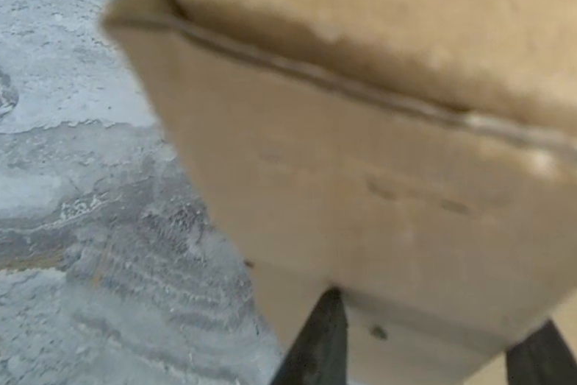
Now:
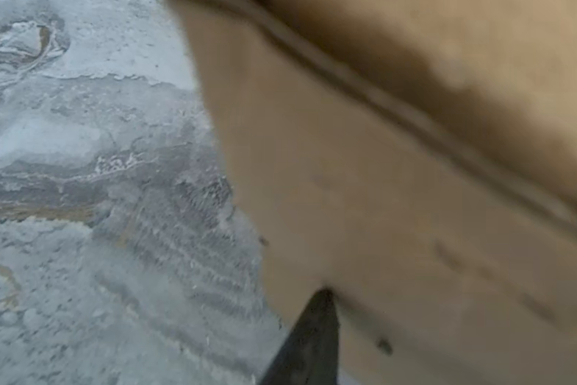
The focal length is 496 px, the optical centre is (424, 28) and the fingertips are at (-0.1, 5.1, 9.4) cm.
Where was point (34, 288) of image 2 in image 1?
[14, 336]
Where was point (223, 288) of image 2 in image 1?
[200, 307]
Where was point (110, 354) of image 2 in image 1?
[98, 384]
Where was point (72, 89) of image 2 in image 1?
[26, 142]
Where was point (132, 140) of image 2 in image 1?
[94, 182]
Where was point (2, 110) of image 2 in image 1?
out of view
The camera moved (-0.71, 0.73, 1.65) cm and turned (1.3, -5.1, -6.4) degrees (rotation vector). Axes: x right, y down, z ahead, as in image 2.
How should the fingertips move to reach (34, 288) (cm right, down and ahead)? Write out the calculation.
Match in image 1: (14, 336)
Lens distortion: small, but non-square pixels can throw off triangulation
Depth by eye ≈ 14.6 cm
Right of the camera ≈ -11.5 cm
Down from the camera ≈ 7.1 cm
From the fingertips = (right, down, depth) − fingertips = (-11.5, 7.1, 14.6) − (-0.1, 5.1, 9.4) = (-11.4, 2.0, 5.2) cm
Is that point where the fingertips would close? no
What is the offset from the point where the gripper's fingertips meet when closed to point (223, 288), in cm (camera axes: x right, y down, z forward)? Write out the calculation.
Match in image 1: (200, 307)
Lens distortion: small
Corrected for the turn = (200, 307) rotated by (-1.3, 5.1, 6.4) degrees = (220, 287)
Disparity in x = 220 − 223 = -3 px, too small to triangulate
Depth by eye ≈ 15.8 cm
Right of the camera ≈ -6.4 cm
Down from the camera ≈ 7.7 cm
From the fingertips = (right, down, depth) − fingertips = (-6.4, 7.7, 15.8) − (-0.1, 5.1, 9.4) = (-6.3, 2.6, 6.4) cm
Is that point where the fingertips would close? no
